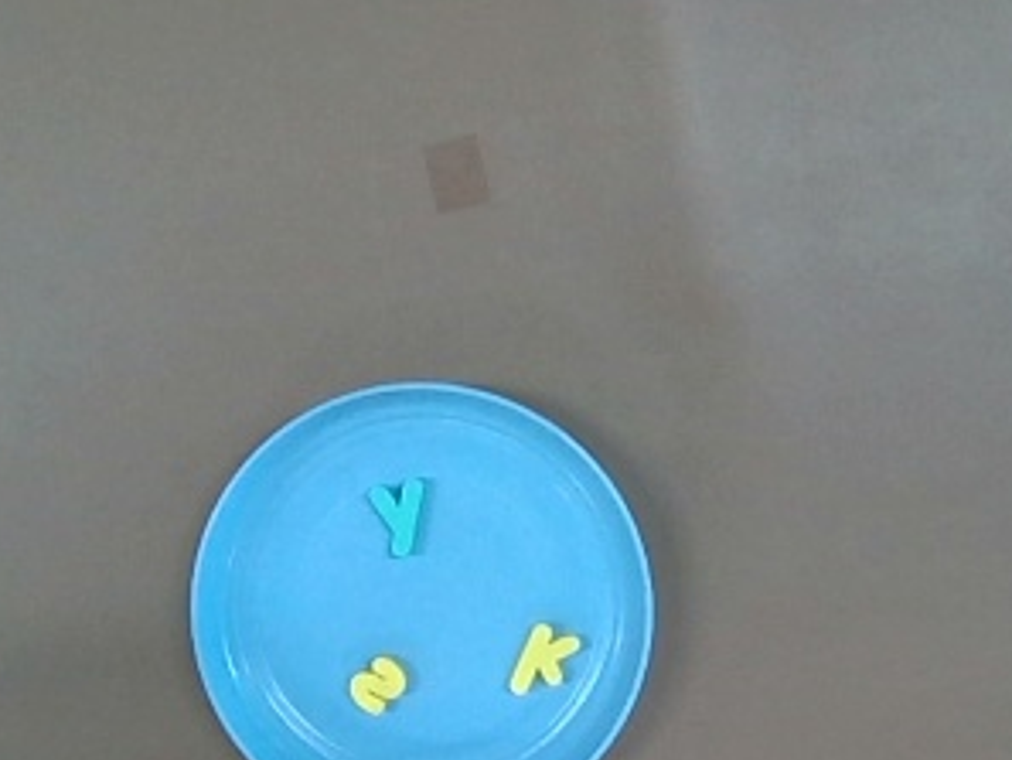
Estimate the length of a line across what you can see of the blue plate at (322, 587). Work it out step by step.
Physical span ≈ 19.8 cm
Opposite edges: (192, 611), (652, 611)
Span in pixels = 652 − 192 = 460 px
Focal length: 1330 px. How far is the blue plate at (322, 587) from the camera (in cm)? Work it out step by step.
Distance from the camera = focal length × physical span ÷ span in pixels = 1330 × 19.8 ÷ 460 = 57.2 cm
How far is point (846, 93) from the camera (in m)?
0.570
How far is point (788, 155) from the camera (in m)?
0.573
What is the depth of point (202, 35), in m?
0.568
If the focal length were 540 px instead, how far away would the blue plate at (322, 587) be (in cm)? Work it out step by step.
Distance from the camera = focal length × physical span ÷ span in pixels = 540 × 19.8 ÷ 460 = 23.2 cm
